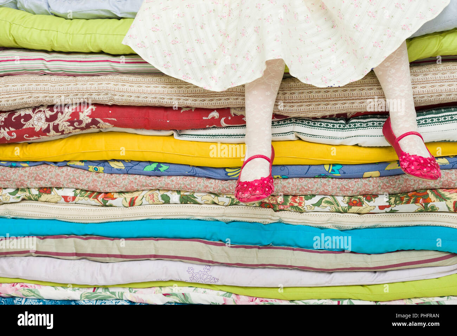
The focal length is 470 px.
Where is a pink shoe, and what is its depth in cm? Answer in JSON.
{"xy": [412, 160], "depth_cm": 86.0}
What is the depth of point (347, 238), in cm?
103.2
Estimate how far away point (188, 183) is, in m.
1.05
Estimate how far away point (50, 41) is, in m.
1.03
